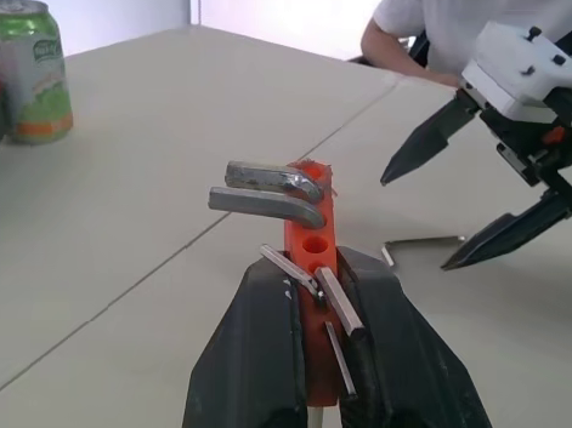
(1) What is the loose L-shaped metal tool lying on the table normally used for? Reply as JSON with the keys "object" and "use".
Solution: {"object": "hex key", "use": "turning screws and bolts that have a hexagonal socket"}
(2) I want to know how far the holder at (311, 246) is from the key at (424, 243). In inches, please.
Solution: 10.4
(3) How far away from the viewer does the surface at (524, 45) sit? In inches, please.
Solution: 9.0
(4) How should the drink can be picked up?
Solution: Grip it gently around its sides and keep it upright so it doesn't get dented or spill.
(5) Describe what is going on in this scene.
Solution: Two dark gripper fingers in the foreground are holding a red piece with several metal tools stuck in it, above a pale table. Another robot gripper reaches in from the right, near a small bent tool lying on the table. A drink can stands at the left, and part of a person in a white top is visible in the background.
(6) Farther one, the surface at (422, 266) or the surface at (55, 78)?
Solution: surface at (55, 78)
(7) closer to camera: the holder at (311, 246) or the key at (424, 243)?
Solution: holder
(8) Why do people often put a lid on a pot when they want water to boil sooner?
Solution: The lid traps heat and steam, so the water warms up faster.
